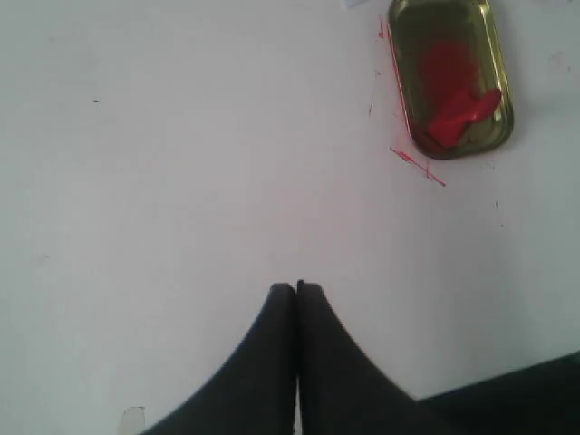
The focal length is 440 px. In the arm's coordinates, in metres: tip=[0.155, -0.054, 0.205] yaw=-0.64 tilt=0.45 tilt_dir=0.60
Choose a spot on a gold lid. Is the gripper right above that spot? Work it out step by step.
Gold lid: pixel (417, 46)
Spot straight below the gripper: (246, 261)
Error right in the picture ≈ 0.126 m
Error up in the picture ≈ 0.160 m
Picture right, in the arm's axes = (cos(yaw), sin(yaw)) = (cos(-0.64), sin(-0.64)) = (0.802, -0.597)
Picture up, in the arm's axes = (-sin(yaw), cos(yaw)) = (0.597, 0.802)
Move = error right * picture right + error up * picture up = 0.126 * (0.802, -0.597) + 0.160 * (0.597, 0.802) = (0.197, 0.053) m
Target = tip + move = (0.155, -0.054) + (0.197, 0.053) = (0.352, -0.001) m
Length of the move = sqrt(0.197^2 + 0.053^2) = 0.204 m
Lined up (within 0.02 m)? 0.204 >= 0.02, so no
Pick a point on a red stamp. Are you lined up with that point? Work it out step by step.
Red stamp: pixel (462, 112)
Spot straight below the gripper: (246, 261)
Error right in the picture ≈ 0.146 m
Error up in the picture ≈ 0.104 m
Picture right, in the arm's axes = (cos(yaw), sin(yaw)) = (cos(-0.64), sin(-0.64)) = (0.802, -0.597)
Picture up, in the arm's axes = (-sin(yaw), cos(yaw)) = (0.597, 0.802)
Move = error right * picture right + error up * picture up = 0.146 * (0.802, -0.597) + 0.104 * (0.597, 0.802) = (0.179, -0.004) m
Target = tip + move = (0.155, -0.054) + (0.179, -0.004) = (0.334, -0.058) m
Length of the move = sqrt(0.179^2 + (-0.004)^2) = 0.179 m
Lined up (within 0.02 m)? 0.179 >= 0.02, so no
